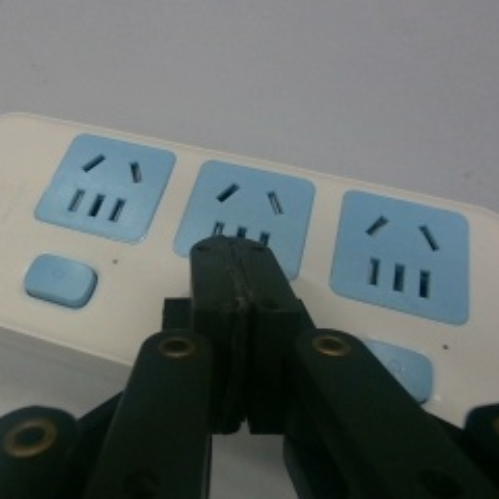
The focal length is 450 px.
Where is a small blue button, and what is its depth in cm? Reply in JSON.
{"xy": [61, 281], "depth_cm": 11.7}
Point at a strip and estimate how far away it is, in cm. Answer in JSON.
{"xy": [5, 258], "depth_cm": 12.3}
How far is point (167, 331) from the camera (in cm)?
7.5
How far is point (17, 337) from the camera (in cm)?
11.8
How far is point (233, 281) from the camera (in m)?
0.085
